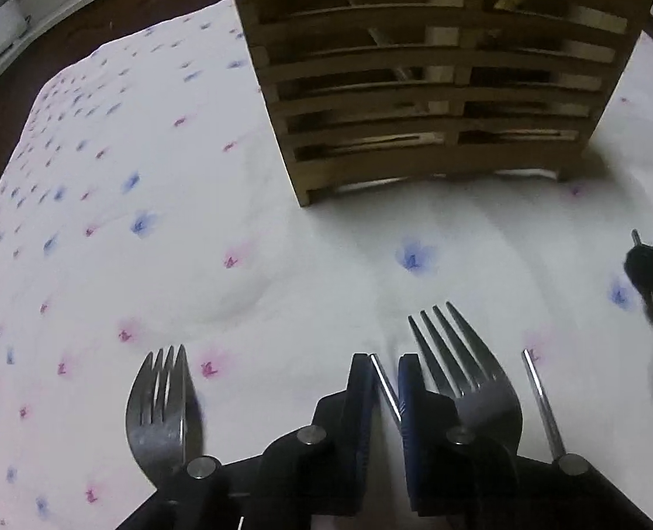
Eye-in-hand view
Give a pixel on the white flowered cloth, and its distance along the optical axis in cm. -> (x=146, y=225), 20 centimeters
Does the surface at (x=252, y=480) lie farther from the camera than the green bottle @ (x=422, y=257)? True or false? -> Not in frame.
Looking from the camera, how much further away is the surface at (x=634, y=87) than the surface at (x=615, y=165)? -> 4 centimeters.
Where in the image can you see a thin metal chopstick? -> (x=383, y=383)
